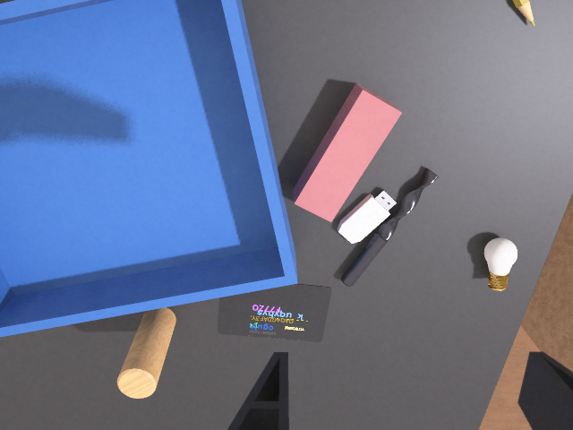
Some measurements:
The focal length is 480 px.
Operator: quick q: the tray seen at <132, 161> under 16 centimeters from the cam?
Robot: No.
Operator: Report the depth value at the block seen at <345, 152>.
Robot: Estimated at 30.5 centimeters.
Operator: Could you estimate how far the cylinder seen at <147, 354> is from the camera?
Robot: 32.8 centimeters from the camera.
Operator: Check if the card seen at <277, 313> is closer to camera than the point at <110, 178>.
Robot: No.
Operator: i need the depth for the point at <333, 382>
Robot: Around 41.7 centimeters.
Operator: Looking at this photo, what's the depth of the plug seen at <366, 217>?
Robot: I'd estimate 34.4 centimeters.
